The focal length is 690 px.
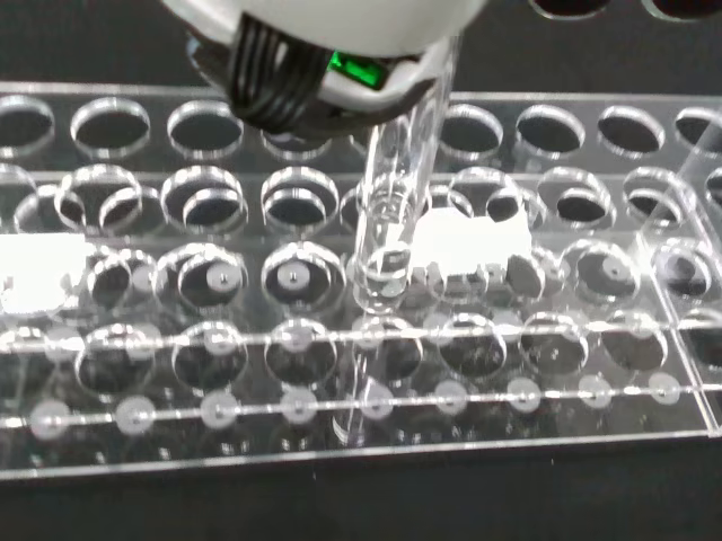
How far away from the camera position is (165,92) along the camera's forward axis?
0.188m

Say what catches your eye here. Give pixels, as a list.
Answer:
- test tube [388, 225]

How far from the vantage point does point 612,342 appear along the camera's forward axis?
9.46 inches

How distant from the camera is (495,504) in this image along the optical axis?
0.204 metres

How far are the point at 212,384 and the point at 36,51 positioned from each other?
18.7 cm

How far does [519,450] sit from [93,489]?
12.6 centimetres

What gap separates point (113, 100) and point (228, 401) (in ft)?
0.305

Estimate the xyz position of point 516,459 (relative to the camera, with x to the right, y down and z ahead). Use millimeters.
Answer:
(47, 58, 213)

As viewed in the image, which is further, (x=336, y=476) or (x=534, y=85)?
(x=534, y=85)

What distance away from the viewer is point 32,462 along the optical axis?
0.196 m

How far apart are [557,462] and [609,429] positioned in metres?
0.021

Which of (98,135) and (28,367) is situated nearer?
(28,367)

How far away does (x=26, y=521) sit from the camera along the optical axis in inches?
7.42

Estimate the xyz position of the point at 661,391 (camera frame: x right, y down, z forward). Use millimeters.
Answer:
(97, 39, 227)

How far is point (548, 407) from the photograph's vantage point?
8.71 inches

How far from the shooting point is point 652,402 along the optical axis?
0.226 metres

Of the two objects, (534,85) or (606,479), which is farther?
(534,85)

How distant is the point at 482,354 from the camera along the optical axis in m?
0.231
